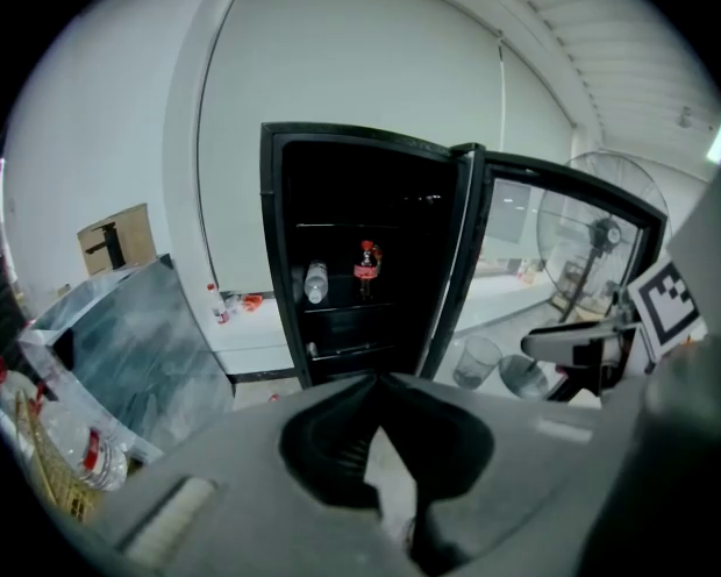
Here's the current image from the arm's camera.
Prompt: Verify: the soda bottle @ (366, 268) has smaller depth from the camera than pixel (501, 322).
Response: Yes.

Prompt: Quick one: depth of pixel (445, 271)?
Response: 342 millimetres.

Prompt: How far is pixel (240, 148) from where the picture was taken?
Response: 519 millimetres.

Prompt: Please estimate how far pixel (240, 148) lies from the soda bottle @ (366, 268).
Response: 718 millimetres.

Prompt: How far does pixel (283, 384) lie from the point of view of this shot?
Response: 840 millimetres.

